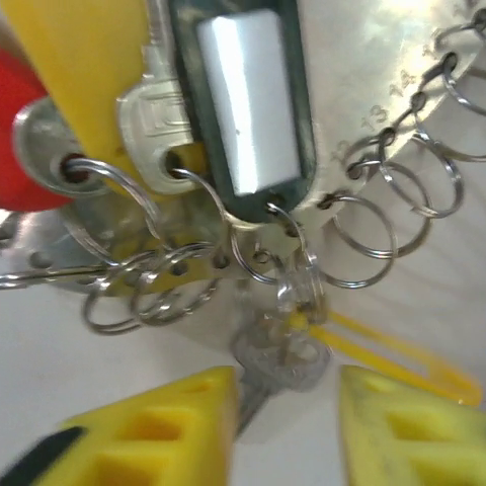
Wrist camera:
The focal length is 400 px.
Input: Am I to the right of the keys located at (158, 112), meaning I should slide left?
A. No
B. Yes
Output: B
